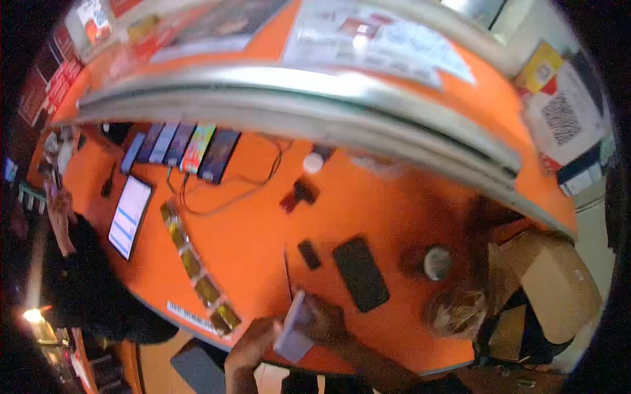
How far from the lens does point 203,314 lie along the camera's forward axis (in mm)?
370

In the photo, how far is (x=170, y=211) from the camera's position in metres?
0.429

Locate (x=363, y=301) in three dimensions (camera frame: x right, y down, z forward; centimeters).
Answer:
(11.0, 21.9, 39.3)

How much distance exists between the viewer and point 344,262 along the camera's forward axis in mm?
433

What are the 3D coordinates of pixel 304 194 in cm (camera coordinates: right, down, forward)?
(-2.1, -1.7, 46.6)

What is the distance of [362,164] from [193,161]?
44.3 cm

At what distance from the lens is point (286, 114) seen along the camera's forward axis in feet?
0.569

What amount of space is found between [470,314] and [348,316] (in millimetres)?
267

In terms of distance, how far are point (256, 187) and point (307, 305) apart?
0.294 metres

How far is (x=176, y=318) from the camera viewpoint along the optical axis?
37.4cm

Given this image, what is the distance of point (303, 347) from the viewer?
0.325 meters

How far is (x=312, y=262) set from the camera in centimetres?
43.1

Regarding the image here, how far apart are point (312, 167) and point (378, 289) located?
323mm

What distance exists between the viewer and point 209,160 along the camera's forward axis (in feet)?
1.575

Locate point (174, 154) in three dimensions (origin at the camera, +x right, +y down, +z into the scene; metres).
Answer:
(-0.408, -0.140, 0.478)

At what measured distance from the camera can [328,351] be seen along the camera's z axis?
13.11 inches

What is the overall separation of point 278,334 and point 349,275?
21.7cm
